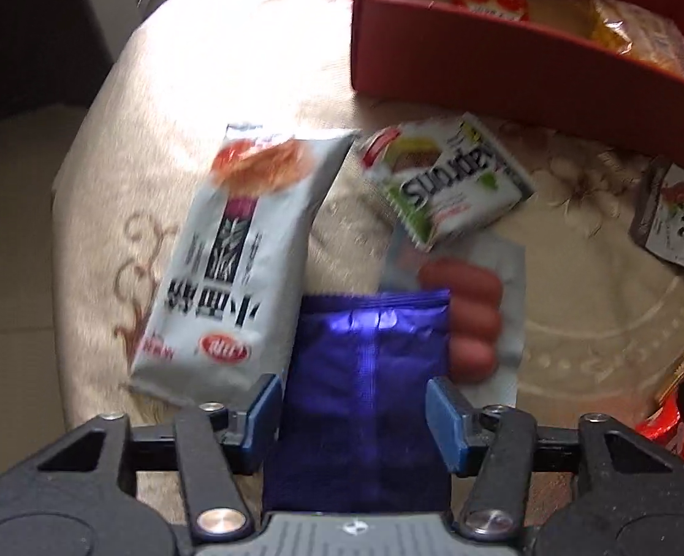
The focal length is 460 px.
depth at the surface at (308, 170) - 18.7cm.
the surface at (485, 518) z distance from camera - 6.0cm.
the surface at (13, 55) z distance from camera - 34.9cm.
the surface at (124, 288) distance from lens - 19.5cm.
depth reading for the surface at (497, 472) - 7.3cm.
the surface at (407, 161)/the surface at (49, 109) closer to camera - The surface at (407, 161).
